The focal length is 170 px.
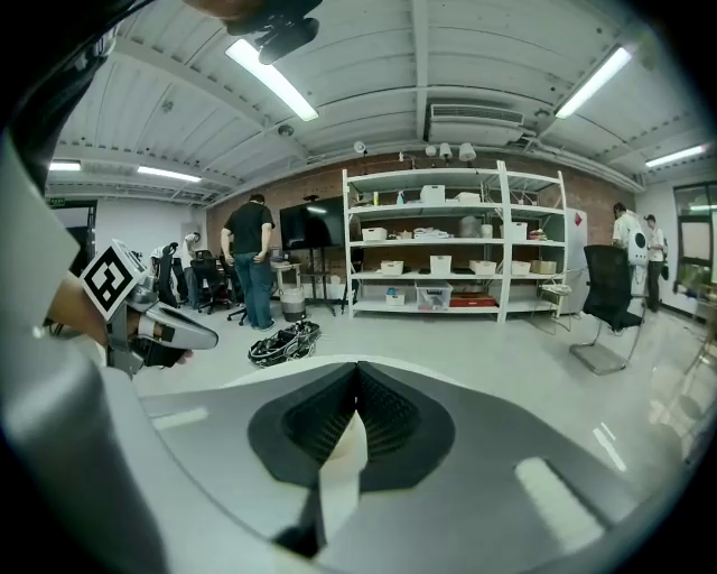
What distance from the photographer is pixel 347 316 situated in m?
2.309

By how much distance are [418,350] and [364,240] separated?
1.348 metres

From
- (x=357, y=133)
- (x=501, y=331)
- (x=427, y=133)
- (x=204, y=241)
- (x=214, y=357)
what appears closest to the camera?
(x=214, y=357)

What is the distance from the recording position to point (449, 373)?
111.9cm

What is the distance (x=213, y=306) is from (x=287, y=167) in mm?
3031

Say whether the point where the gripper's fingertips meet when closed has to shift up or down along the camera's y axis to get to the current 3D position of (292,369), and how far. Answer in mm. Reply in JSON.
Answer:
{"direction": "down", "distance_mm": 146}

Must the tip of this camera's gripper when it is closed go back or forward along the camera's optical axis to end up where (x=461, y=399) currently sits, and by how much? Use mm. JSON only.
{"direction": "back", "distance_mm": 55}

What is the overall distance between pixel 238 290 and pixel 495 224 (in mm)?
3872

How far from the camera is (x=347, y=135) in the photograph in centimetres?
227.7

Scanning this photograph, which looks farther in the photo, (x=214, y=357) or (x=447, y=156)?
(x=447, y=156)

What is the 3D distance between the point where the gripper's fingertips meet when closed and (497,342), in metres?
1.970

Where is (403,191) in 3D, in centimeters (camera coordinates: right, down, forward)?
(68.8, -132.5, 235.8)

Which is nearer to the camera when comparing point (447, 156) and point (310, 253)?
point (447, 156)

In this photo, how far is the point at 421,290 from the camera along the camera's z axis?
1877 millimetres

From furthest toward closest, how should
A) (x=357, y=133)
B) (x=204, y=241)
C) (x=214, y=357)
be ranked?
(x=204, y=241) > (x=357, y=133) > (x=214, y=357)

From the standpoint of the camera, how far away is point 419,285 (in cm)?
200.3

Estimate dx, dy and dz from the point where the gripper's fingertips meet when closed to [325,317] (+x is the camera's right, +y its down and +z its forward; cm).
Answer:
(-45.4, 49.6, 219.5)

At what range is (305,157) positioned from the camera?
2599mm

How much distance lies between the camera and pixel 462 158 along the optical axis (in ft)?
5.403

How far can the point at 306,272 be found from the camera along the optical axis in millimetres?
2538

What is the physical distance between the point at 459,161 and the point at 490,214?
919mm

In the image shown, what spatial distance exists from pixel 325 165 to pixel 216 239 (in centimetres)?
353.2

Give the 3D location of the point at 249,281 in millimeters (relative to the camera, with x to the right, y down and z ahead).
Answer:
(-1359, 44, 1895)

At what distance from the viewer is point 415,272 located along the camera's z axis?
2.047 m

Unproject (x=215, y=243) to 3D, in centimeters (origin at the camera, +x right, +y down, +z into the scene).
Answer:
(-388.4, -94.1, 375.4)

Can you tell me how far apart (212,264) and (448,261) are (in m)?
3.635

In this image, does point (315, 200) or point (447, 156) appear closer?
point (447, 156)
